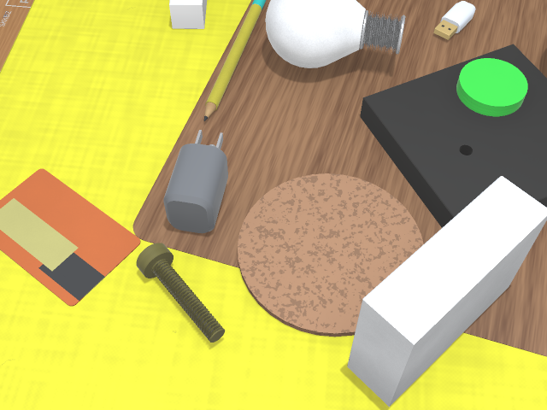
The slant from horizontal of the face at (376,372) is 90°.
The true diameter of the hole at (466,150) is 0.008 m.
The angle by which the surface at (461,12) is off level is 2°.
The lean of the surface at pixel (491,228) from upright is 90°.
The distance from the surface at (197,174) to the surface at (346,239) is 0.091 m.
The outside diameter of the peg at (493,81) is 0.042 m.
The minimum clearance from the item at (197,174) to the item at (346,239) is 0.015 m.
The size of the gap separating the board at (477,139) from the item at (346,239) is 0.013 m.
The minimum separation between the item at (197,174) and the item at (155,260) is 0.016 m.
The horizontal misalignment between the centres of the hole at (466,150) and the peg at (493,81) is 0.053 m.
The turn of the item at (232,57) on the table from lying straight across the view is 74°.
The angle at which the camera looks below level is 55°.
